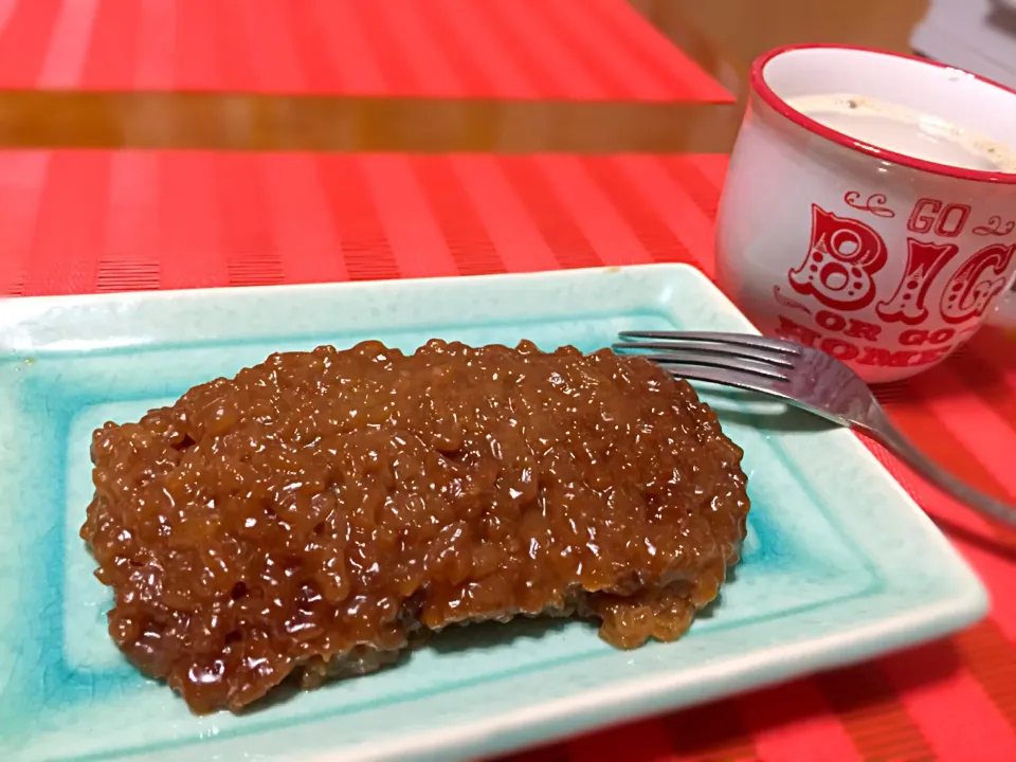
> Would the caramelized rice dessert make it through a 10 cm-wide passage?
yep
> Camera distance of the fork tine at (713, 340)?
28.7 cm
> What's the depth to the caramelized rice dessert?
22.3 cm
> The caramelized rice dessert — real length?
12.0 cm
